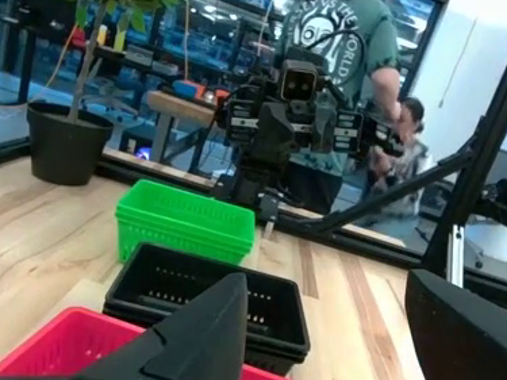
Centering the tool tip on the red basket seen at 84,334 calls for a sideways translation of 11 centimetres left.
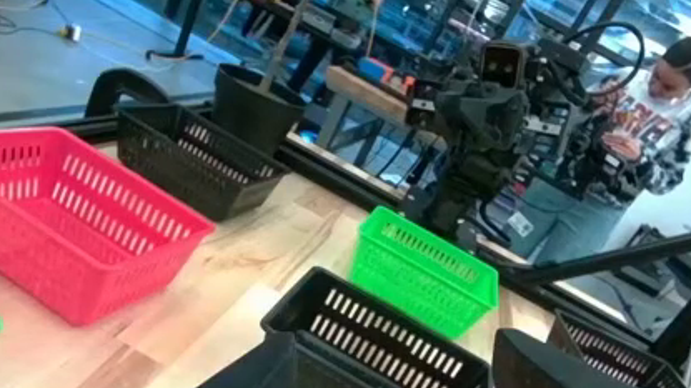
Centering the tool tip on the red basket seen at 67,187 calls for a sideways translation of 23 centimetres left.
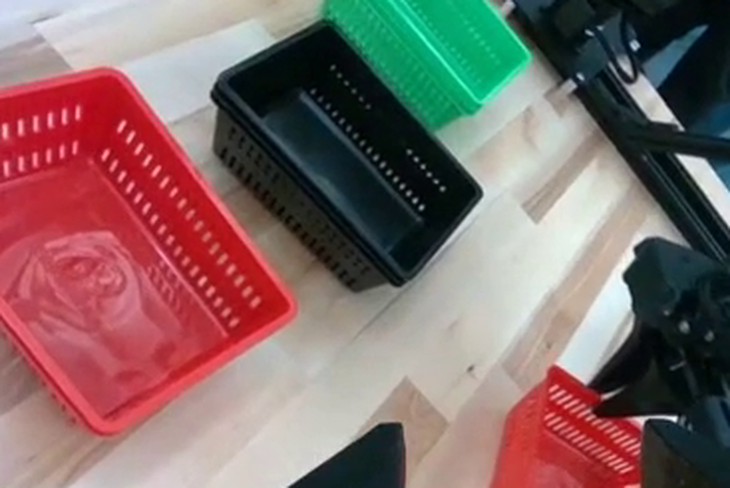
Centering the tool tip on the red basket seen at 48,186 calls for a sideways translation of 23 centimetres left.
